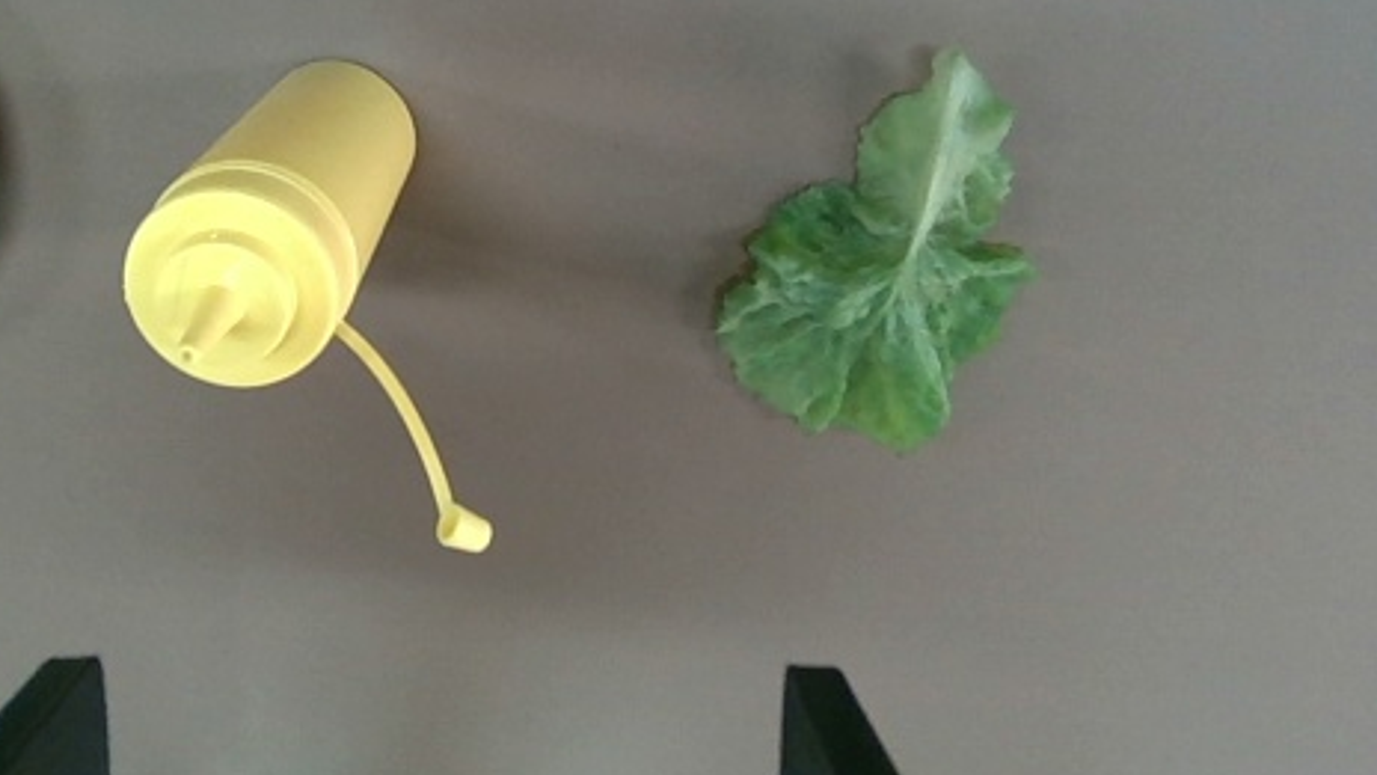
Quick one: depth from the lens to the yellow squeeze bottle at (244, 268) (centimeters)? 31 centimeters.
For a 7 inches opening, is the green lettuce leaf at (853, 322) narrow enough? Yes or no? Yes.
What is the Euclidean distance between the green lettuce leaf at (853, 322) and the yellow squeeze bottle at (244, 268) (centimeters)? 27 centimeters.
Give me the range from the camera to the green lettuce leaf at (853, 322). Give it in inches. 19 inches.
